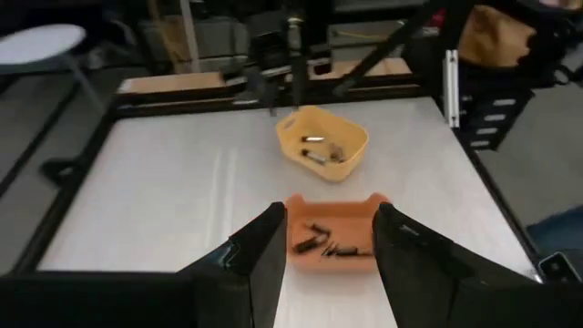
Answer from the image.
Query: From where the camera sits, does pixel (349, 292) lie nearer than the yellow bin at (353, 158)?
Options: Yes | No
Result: Yes
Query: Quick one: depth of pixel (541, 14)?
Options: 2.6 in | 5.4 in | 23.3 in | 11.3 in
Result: 23.3 in
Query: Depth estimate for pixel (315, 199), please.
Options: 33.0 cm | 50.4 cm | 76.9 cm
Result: 50.4 cm
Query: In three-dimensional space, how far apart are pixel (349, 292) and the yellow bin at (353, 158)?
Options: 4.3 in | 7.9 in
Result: 7.9 in
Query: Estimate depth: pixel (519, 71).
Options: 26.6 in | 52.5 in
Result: 26.6 in
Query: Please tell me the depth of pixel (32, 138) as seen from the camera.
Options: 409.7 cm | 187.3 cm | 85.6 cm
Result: 187.3 cm
